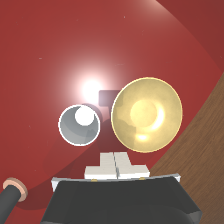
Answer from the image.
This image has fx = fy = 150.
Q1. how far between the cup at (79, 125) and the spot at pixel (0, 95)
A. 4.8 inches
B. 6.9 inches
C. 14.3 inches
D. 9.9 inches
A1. D

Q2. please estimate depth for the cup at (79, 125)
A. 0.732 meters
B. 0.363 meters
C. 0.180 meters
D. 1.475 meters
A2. B

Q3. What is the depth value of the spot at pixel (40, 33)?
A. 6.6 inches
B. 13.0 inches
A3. B

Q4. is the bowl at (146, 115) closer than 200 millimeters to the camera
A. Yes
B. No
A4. B

